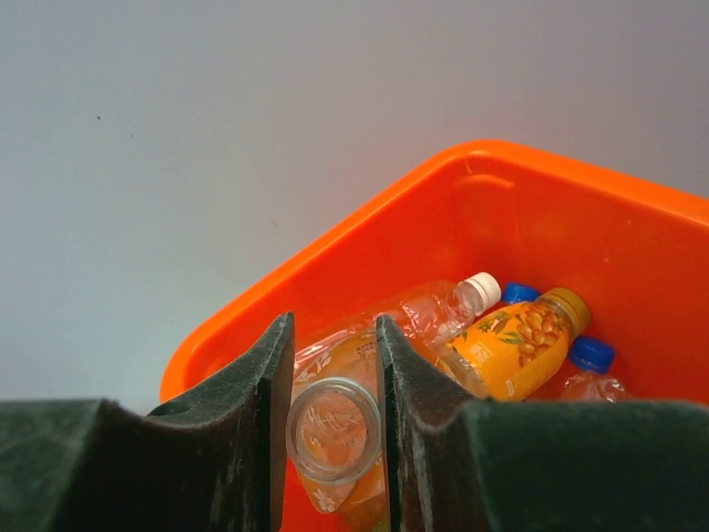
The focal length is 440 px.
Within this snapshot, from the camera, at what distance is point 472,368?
0.799 ft

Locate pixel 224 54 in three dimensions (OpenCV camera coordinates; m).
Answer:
(-0.108, -0.173, 0.348)

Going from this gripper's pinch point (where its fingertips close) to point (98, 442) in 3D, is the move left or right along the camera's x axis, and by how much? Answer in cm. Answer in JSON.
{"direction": "left", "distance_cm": 1.7}

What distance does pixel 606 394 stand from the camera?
0.279 metres

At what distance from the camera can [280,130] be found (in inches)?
15.51

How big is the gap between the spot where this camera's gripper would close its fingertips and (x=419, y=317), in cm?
18.2

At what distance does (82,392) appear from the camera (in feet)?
2.498

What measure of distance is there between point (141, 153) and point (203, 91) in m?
0.098

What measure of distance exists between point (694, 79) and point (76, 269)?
672 millimetres

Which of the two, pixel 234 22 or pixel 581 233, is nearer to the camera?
pixel 581 233

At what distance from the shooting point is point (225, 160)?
41.9 cm

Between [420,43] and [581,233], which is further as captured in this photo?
[420,43]

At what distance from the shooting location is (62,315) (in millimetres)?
609

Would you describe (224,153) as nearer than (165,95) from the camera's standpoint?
No

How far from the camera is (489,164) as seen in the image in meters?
0.326

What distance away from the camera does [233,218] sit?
473 millimetres

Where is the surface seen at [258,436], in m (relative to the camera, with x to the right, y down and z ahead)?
(-0.018, 0.031, 0.081)

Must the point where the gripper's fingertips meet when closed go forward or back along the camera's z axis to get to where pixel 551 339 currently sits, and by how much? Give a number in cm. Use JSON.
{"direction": "forward", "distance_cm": 11.0}

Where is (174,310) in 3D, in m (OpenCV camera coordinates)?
(-0.250, 0.057, 0.591)

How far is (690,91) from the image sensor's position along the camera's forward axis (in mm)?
353

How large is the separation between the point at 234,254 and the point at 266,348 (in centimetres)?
41.8

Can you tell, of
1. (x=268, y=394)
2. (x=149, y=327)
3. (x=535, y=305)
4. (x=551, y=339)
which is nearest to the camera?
(x=268, y=394)

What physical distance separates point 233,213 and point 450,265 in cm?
23.7

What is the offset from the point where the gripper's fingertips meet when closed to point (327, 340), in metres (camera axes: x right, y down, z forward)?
(-0.016, 0.032, 0.164)

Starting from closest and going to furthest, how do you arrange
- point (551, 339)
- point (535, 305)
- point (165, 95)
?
1. point (551, 339)
2. point (535, 305)
3. point (165, 95)

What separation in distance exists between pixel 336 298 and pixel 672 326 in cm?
22.3

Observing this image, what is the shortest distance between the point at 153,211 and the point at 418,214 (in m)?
0.296
